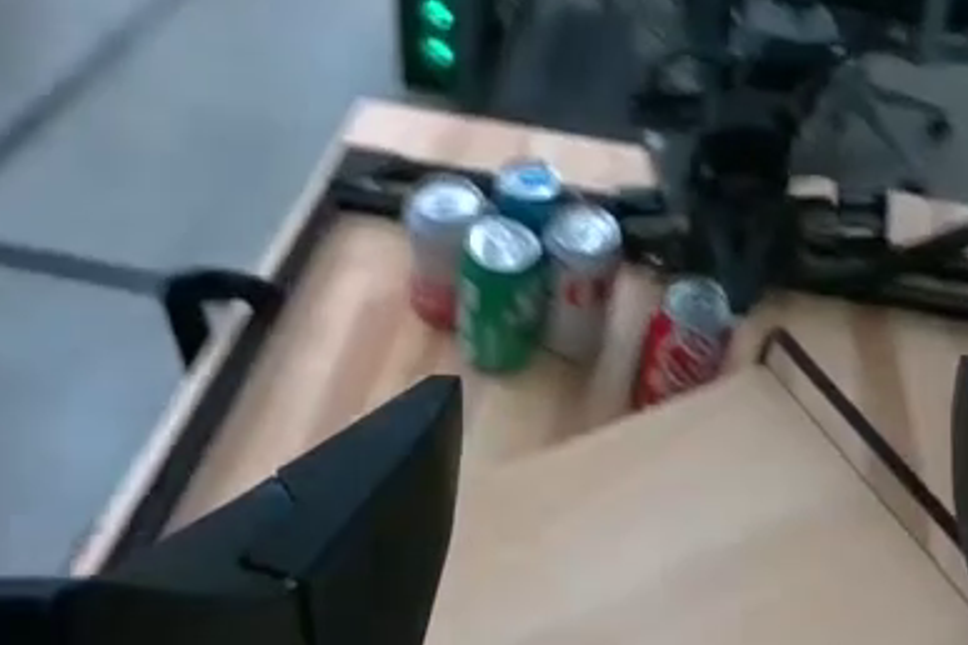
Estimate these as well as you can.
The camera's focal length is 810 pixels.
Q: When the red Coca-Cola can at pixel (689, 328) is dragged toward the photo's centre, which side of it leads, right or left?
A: left
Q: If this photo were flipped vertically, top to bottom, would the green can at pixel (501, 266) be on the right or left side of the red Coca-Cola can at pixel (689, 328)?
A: left
